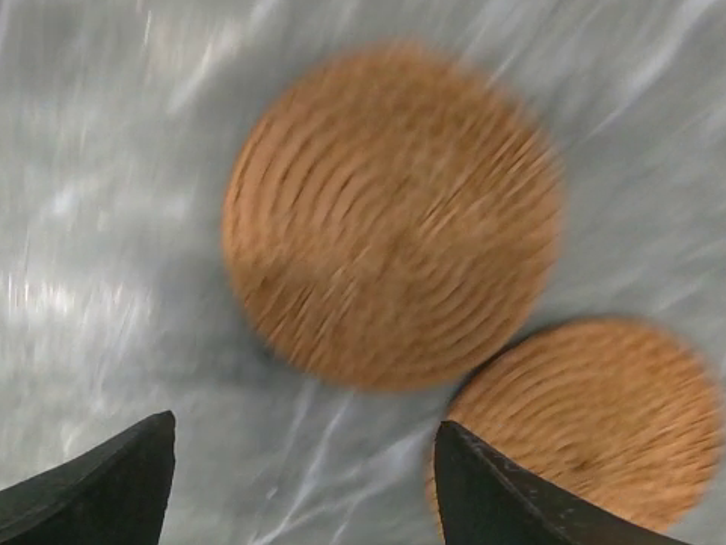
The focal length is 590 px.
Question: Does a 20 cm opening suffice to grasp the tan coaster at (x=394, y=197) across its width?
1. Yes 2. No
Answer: 1.

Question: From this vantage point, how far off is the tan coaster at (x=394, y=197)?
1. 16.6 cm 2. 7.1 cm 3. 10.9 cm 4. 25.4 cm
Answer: 1.

